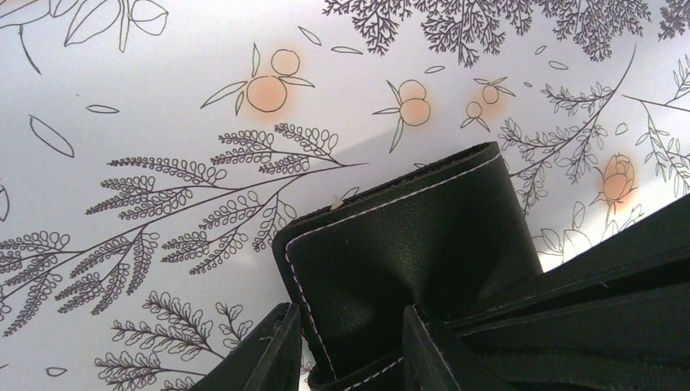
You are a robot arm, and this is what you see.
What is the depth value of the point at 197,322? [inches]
Roughly 3.9 inches.
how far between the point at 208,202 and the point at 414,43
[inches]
They're about 3.2 inches apart.
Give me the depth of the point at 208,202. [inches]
Estimated at 3.9 inches.
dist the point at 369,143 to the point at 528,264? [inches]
It comes to 2.4 inches.
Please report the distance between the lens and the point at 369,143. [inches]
Close to 4.4 inches.
